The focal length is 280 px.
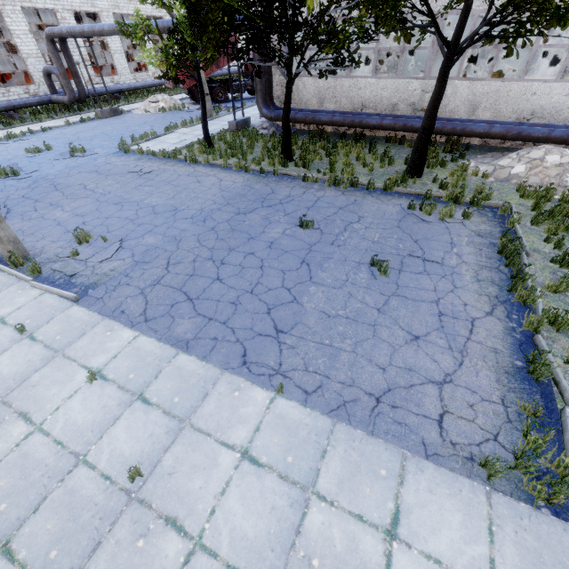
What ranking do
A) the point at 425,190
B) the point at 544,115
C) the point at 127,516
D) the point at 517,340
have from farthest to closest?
the point at 544,115, the point at 425,190, the point at 517,340, the point at 127,516

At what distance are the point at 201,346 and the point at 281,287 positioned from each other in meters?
2.22

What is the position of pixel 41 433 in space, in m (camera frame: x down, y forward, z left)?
(2.20, 4.20, 3.59)

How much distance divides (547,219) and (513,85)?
906 centimetres

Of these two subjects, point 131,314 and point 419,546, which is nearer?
point 419,546

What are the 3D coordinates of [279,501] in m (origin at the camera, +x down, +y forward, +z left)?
(2.69, 3.52, 0.06)

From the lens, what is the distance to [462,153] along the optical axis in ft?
42.7

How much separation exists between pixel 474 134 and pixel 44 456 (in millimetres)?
17682

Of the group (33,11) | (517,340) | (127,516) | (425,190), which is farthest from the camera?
(33,11)

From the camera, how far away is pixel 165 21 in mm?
15969

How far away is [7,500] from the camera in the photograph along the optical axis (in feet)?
11.8

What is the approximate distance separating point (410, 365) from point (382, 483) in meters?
1.95

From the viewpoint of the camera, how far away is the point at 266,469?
3783 millimetres

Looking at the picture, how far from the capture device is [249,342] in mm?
5387

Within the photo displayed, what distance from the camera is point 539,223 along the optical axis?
27.3 feet

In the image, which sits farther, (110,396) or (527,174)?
(527,174)

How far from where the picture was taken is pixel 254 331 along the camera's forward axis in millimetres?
5602

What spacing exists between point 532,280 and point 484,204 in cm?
432

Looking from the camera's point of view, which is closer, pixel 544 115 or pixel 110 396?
pixel 110 396

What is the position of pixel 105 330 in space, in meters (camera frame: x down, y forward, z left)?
(0.92, 5.70, 3.59)

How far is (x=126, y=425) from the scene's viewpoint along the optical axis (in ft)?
14.0

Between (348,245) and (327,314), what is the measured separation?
2707 millimetres

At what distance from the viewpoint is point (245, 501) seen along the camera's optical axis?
3.53 m
